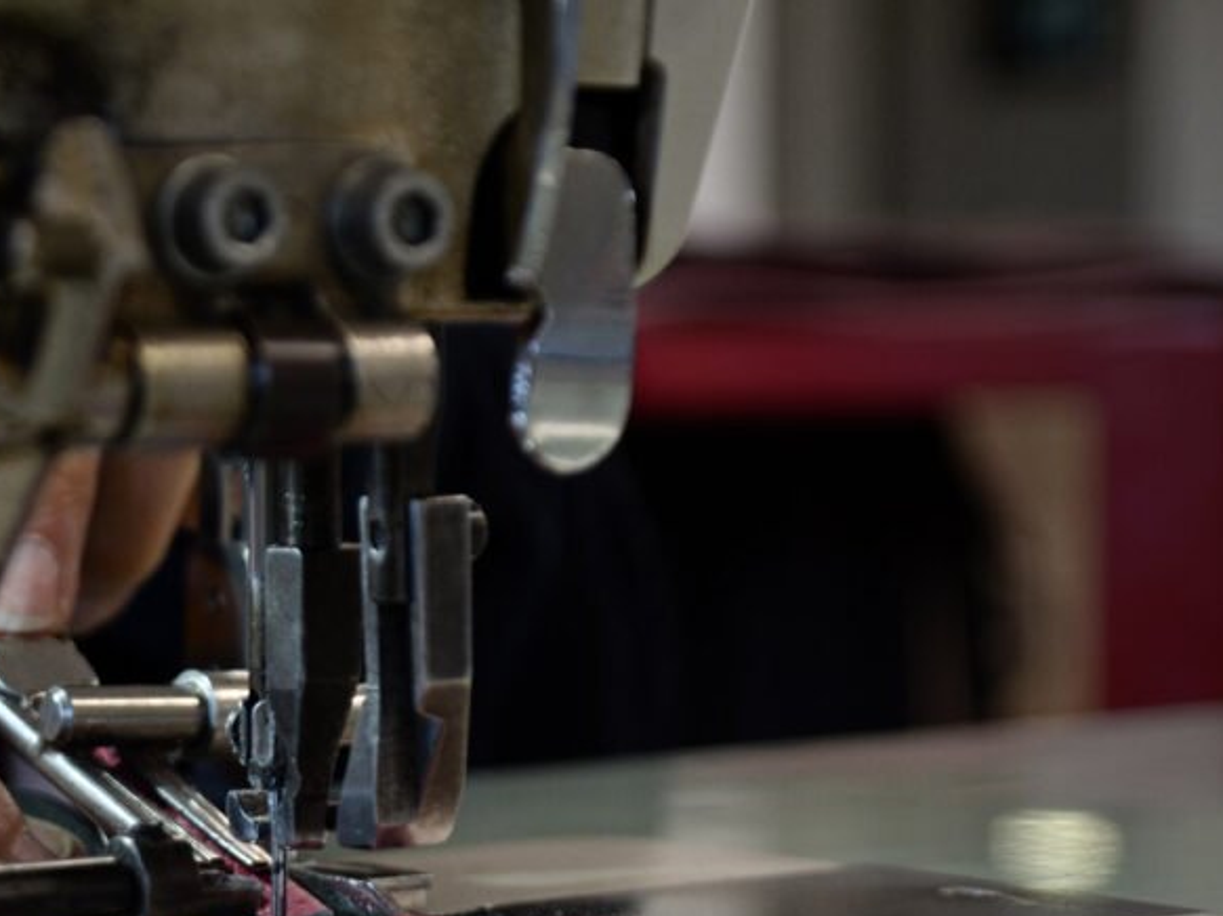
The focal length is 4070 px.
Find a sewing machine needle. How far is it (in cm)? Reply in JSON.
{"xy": [278, 877], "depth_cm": 50.5}
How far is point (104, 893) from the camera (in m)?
0.491
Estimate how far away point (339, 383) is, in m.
0.446
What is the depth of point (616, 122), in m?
0.503
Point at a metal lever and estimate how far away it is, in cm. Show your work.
Location: (581, 322)
Edge pixels: (564, 471), (602, 158)
Span in pixels = sqrt((602 - 564)^2 + (471 - 158)^2) = 315 px
Real span ≈ 3.8 cm
Distance from the camera = focal length * real span / span in pixels = 4070 * 3.8 / 315 = 49.1 cm
